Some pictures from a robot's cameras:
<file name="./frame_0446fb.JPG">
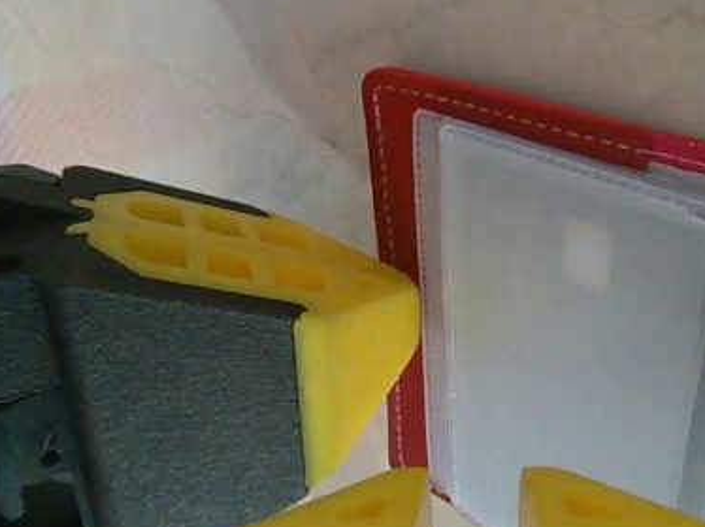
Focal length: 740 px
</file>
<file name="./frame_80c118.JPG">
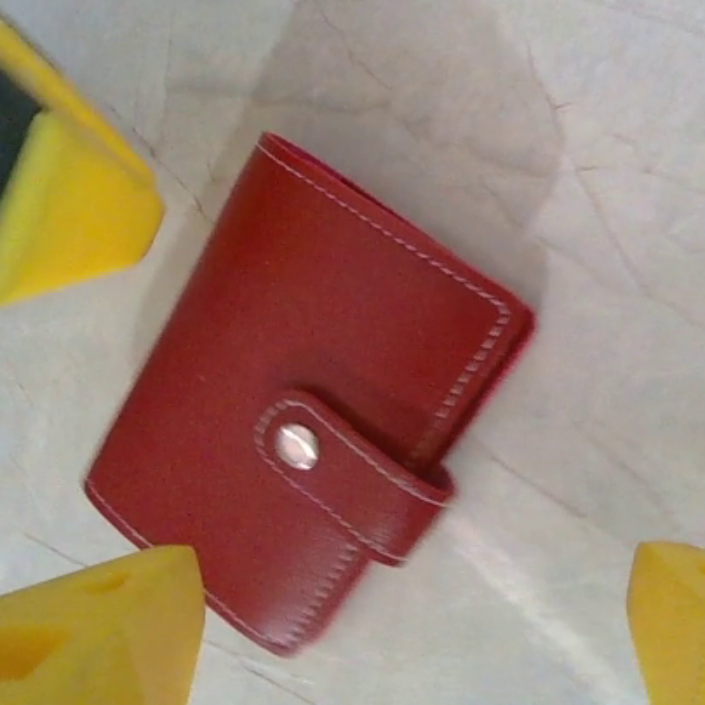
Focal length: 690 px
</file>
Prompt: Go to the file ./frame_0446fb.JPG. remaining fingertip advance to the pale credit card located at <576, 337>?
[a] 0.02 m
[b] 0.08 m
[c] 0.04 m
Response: c

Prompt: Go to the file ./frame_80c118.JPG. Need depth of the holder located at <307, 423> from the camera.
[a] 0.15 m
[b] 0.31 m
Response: a

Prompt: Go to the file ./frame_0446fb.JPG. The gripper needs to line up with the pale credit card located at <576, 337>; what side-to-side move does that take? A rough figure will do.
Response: right 0.02 m

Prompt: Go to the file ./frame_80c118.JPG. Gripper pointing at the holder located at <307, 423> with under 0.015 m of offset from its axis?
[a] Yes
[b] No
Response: b

